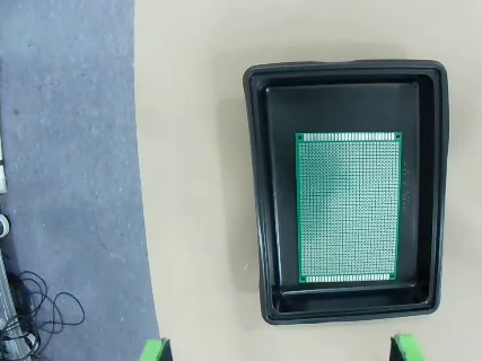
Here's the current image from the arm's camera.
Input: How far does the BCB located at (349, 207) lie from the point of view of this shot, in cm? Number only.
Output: 30.9
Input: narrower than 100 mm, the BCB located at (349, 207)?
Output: Yes
